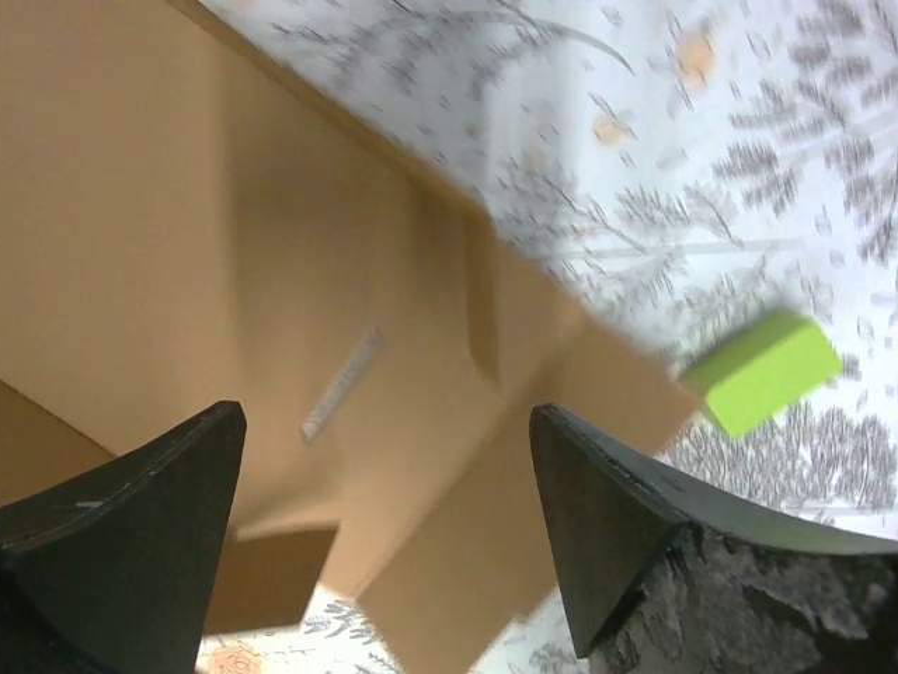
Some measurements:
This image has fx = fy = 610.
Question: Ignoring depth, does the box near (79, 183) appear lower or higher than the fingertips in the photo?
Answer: Higher

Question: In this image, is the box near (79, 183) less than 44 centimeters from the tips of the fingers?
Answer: Yes

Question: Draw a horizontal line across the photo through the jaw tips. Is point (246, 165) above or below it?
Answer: Above

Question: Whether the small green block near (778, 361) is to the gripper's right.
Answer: Yes

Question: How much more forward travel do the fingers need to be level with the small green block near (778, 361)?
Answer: 2.5 inches

